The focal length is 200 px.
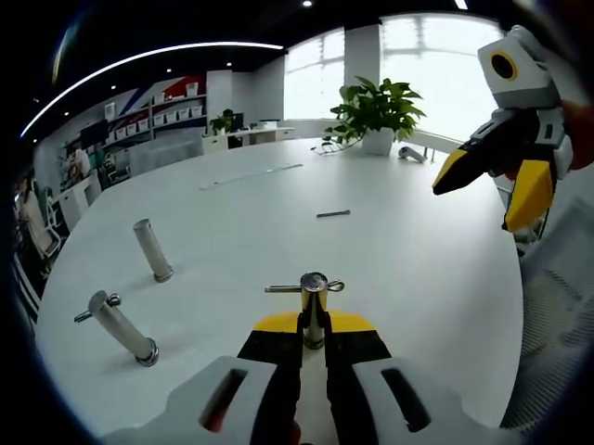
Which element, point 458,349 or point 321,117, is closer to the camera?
point 458,349

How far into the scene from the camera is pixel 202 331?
11.9 cm

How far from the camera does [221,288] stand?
0.522ft

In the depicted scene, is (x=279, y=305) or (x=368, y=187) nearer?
(x=279, y=305)

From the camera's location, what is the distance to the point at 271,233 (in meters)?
0.241

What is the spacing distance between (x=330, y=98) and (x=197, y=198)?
10.722 feet

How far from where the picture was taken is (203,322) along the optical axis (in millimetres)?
126

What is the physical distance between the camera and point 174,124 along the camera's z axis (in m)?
3.415

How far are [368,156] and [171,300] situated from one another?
2.566 feet

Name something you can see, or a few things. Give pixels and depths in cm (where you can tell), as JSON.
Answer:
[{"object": "cotter pin", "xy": [279, 290]}, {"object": "held metal pin", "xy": [313, 311], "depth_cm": 9.9}]

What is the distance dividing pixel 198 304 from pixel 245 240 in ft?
0.334

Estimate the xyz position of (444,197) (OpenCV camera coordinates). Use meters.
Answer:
(0.313, -0.069, 0.381)

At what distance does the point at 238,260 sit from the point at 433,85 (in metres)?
2.644

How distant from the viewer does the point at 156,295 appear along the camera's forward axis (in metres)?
0.139

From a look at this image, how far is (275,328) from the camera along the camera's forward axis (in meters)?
0.082

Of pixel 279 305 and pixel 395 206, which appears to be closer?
pixel 279 305

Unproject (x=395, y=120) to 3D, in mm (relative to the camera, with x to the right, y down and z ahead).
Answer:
(333, -418, 637)

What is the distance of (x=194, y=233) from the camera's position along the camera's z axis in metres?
0.236
